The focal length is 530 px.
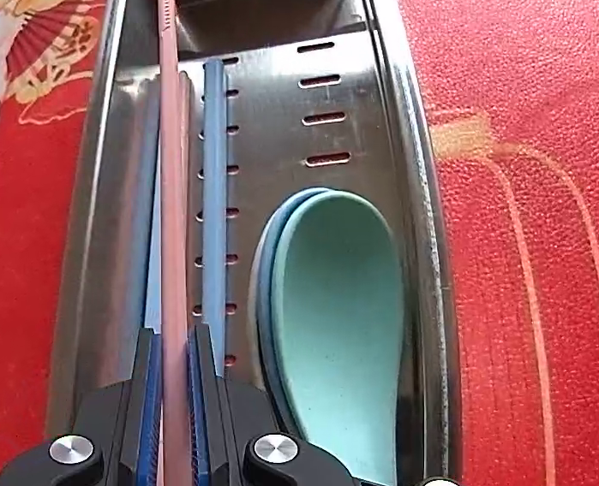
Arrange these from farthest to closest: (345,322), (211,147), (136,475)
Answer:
(211,147) → (345,322) → (136,475)

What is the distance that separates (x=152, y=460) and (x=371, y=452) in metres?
0.058

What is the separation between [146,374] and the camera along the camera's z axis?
0.099m

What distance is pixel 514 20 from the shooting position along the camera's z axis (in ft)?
0.582

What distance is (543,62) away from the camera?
0.169 m

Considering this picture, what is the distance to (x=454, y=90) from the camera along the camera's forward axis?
172 millimetres

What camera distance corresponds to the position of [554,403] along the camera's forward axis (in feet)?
0.436

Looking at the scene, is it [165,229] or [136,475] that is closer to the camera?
[136,475]

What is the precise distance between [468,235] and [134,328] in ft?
0.339

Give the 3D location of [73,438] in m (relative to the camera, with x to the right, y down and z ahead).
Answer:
(-0.035, 0.032, 0.076)

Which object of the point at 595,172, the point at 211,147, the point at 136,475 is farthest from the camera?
the point at 211,147

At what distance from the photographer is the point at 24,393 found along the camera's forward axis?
16.1 centimetres

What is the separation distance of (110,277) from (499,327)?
0.111 meters

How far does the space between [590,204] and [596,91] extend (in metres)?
0.044

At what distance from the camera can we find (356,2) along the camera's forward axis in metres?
0.193

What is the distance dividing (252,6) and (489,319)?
14.9 centimetres

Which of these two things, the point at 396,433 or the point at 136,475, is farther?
the point at 396,433

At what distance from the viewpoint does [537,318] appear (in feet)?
0.466

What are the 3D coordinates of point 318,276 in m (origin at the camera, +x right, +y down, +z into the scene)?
(0.005, 0.008, 0.124)

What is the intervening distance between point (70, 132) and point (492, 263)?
0.542ft

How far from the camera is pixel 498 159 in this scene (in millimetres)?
161

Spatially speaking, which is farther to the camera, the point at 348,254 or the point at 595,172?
the point at 595,172

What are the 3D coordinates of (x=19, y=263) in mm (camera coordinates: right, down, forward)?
(-105, 9, 180)
